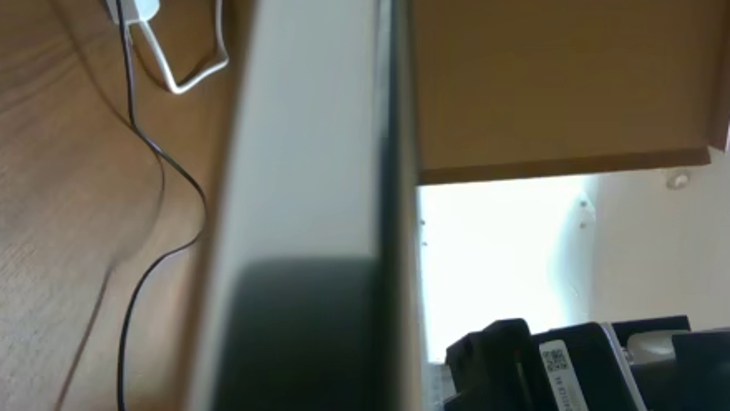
range the surface at <158, 33> to the surface at <574, 5> - 61 cm.
distance between the surface at <40, 290> and the surface at <652, 378> - 35 cm.
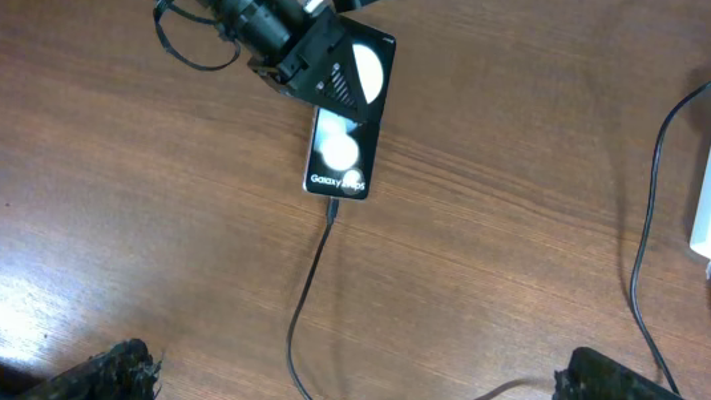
range the surface at <48, 149> to the surface at <611, 182> - 61 cm.
distance between the surface at <544, 390> and the surface at <181, 318> - 36 cm.
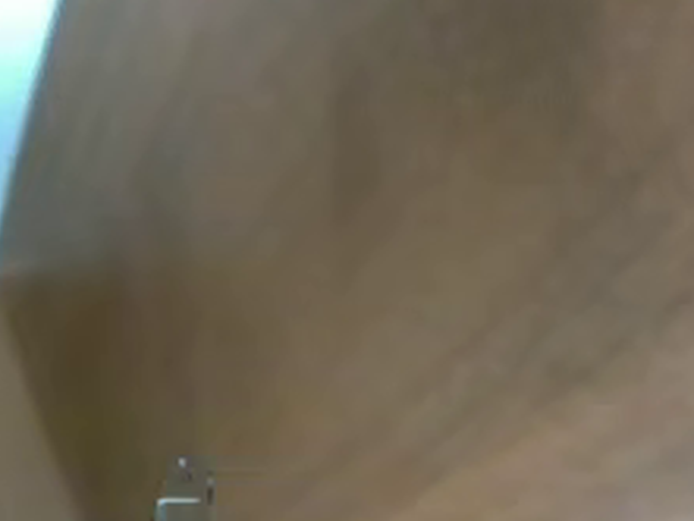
range the surface at <105, 400> to the surface at <39, 164> - 20 cm.
distance between the surface at <306, 120> and the surface at <10, 296> - 57 cm.
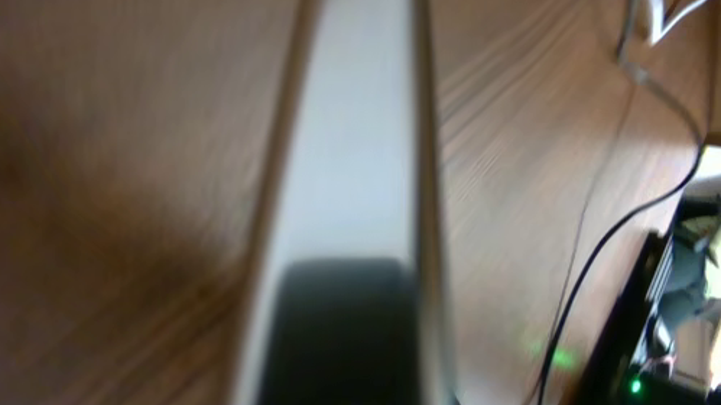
range the surface at <483, 388> to the surface at <672, 45> - 42 cm.
distance between the surface at <702, 353> and the surface at <535, 360> - 284 cm.
